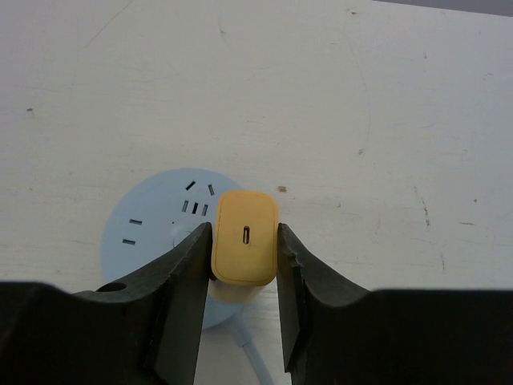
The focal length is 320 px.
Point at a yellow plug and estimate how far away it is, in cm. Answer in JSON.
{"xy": [244, 249], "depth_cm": 13.0}
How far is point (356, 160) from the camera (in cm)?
24.9
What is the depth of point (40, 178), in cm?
22.4
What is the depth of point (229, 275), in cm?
12.5
